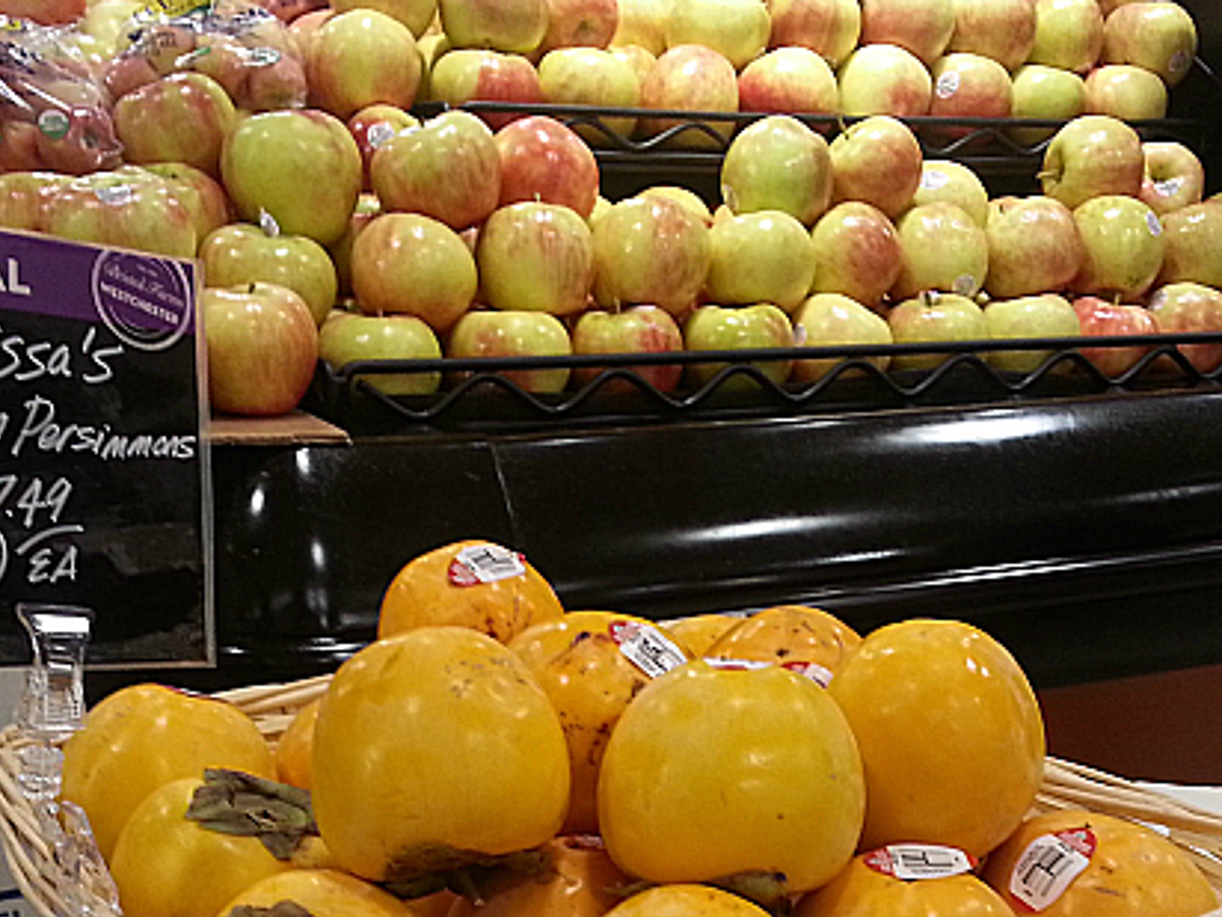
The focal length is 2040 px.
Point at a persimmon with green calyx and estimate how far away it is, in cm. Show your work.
Position in the image: (734, 781)
Opposite edges: (600, 770), (861, 793)
Apparent size = sqrt((861 - 600)^2 + (793 - 770)^2) = 262 px
Real size ≈ 7.4 cm
Depth = focal length * real size / apparent size = 2040 * 7.4 / 262 = 57.6 cm
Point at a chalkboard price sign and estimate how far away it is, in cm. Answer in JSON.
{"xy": [1, 443], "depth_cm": 74.0}
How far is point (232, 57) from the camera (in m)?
1.139
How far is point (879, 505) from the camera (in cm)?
107.7
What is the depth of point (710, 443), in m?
1.061
